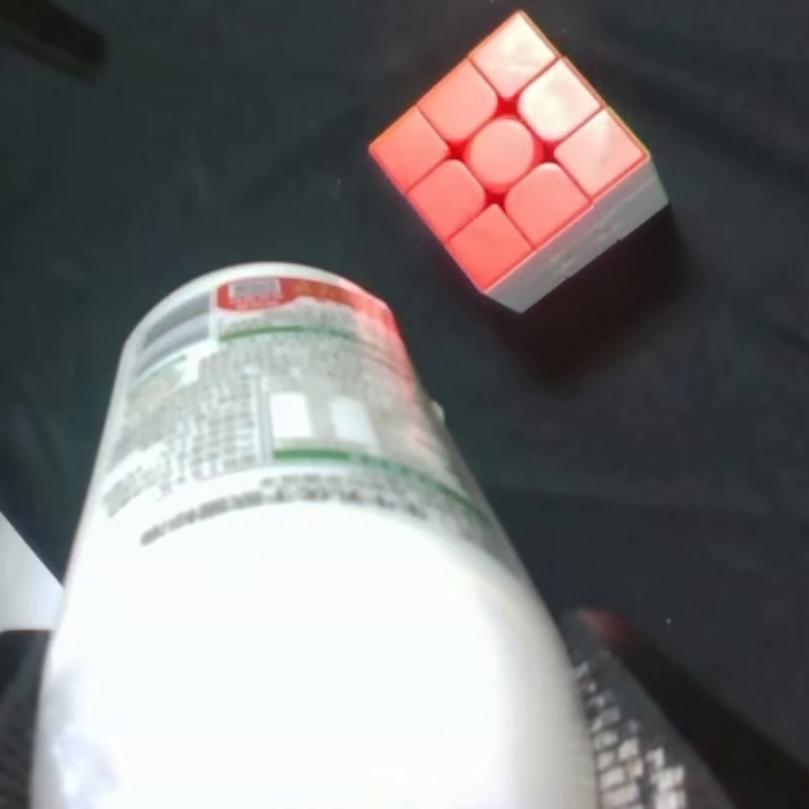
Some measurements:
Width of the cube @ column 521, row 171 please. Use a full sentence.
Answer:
The width across the cube @ column 521, row 171 works out to 56 millimetres.
